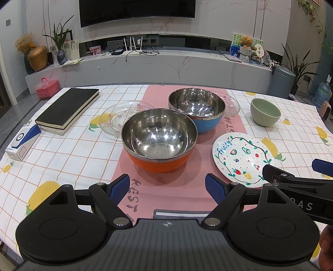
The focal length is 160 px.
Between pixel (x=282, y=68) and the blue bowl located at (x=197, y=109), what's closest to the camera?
The blue bowl located at (x=197, y=109).

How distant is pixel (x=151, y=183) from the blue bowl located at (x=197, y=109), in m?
0.199 metres.

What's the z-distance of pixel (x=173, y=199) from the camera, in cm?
23.9 centimetres.

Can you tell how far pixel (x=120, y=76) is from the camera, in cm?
144.7 centimetres.

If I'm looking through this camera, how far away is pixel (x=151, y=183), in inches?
10.2 inches.

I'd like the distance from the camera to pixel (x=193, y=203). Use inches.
9.2 inches.

